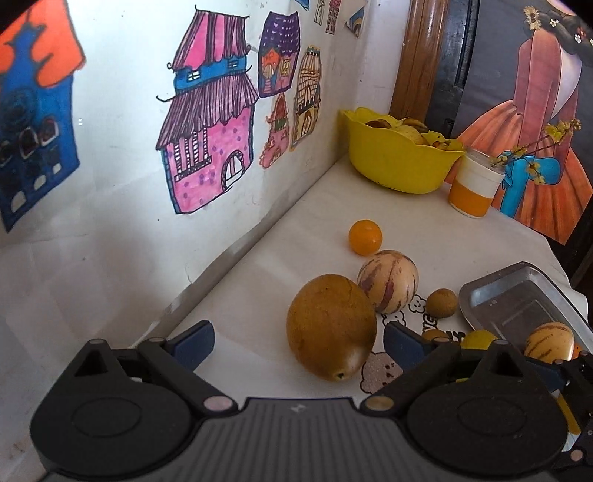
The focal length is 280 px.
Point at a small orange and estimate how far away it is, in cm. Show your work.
Location: (365, 236)
Endpoints: (348, 238), (382, 238)
Apparent size = 382 - 348 = 34 px
Real size ≈ 3.3 cm
Distance from the camera = focal length * real size / apparent size = 280 * 3.3 / 34 = 27.2 cm
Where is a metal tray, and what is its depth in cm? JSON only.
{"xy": [509, 301], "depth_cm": 23.8}
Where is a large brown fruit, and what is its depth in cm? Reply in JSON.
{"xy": [330, 318], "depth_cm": 14.2}
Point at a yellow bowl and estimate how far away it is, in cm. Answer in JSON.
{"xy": [400, 164], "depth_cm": 35.3}
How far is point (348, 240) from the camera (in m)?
0.26
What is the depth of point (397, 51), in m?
0.40
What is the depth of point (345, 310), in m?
0.15
